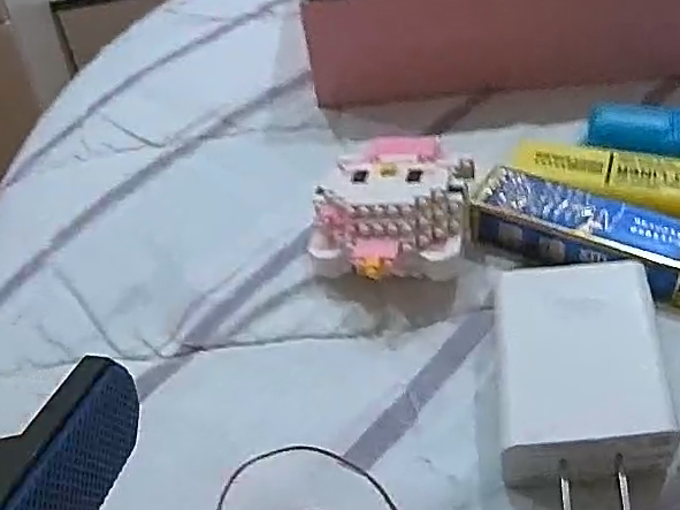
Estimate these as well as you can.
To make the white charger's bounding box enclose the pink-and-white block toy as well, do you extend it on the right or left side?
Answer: left
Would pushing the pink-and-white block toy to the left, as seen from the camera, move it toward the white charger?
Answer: no
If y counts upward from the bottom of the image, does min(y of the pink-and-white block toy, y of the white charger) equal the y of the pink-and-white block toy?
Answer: no
